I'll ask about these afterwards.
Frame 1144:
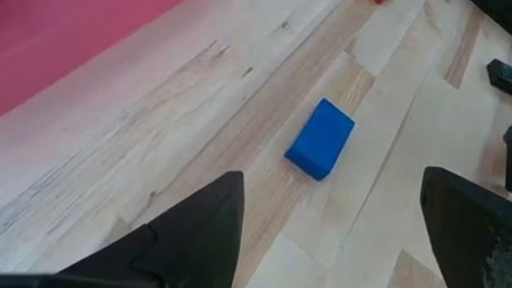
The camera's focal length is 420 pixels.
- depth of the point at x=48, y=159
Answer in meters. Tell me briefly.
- That's 0.263 meters.
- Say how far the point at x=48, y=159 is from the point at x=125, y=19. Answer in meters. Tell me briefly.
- I get 0.108 meters.
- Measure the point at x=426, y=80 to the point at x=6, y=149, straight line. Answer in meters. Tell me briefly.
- Close to 0.393 meters.
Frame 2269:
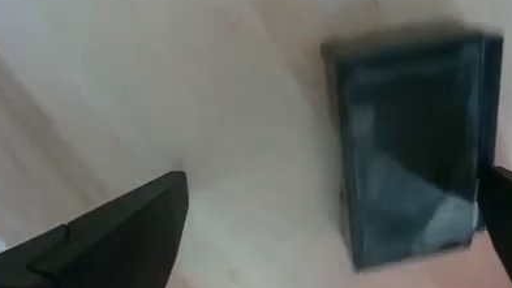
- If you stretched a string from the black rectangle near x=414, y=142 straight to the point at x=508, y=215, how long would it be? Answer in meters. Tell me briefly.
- roughly 0.026 meters
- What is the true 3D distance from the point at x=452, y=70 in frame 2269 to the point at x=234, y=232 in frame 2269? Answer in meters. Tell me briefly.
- About 0.077 meters apart.
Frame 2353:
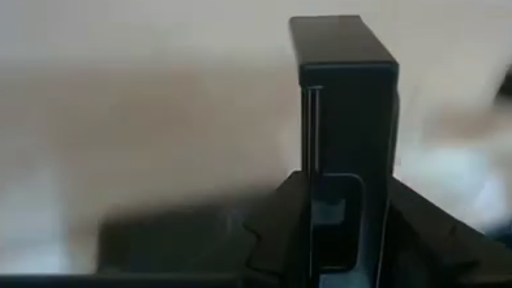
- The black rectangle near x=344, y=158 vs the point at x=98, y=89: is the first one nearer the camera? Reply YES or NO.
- YES
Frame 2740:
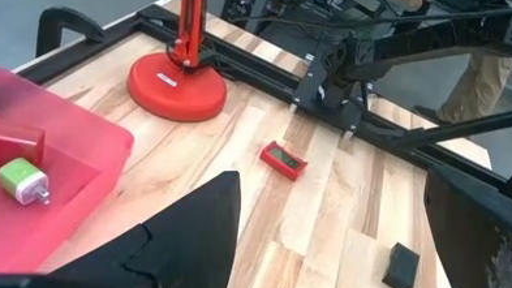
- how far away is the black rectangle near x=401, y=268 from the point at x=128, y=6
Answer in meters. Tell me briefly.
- Approximately 2.675 meters.
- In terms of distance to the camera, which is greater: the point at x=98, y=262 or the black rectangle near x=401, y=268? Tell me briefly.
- That would be the black rectangle near x=401, y=268.
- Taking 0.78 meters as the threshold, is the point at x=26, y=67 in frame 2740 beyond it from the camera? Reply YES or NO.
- NO
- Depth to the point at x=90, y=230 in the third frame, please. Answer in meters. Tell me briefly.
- 0.256 meters from the camera.
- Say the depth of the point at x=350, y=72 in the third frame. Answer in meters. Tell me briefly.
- Depth: 0.070 meters.
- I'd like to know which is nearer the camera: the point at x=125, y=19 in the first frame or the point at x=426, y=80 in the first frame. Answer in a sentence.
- The closer one is the point at x=125, y=19 in the first frame.
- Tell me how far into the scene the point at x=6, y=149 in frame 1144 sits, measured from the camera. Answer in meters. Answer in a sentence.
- The camera is 0.257 meters from the point at x=6, y=149 in frame 1144.
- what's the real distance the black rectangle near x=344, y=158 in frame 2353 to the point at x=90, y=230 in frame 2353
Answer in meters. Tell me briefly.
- Somewhere around 0.215 meters.
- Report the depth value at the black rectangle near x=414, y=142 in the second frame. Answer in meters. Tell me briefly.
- Around 0.099 meters.
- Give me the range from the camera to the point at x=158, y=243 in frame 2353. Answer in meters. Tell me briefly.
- About 0.272 meters from the camera.
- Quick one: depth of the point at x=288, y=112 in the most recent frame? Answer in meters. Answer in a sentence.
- The camera is 0.743 meters from the point at x=288, y=112 in the most recent frame.
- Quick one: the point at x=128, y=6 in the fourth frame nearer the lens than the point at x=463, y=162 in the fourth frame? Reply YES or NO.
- NO
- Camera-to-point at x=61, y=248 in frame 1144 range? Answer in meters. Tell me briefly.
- That's 0.244 meters.
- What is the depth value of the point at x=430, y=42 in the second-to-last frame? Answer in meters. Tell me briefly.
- That's 0.292 meters.
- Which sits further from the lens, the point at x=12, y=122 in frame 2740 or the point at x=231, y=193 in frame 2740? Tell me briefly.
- Looks like the point at x=12, y=122 in frame 2740.
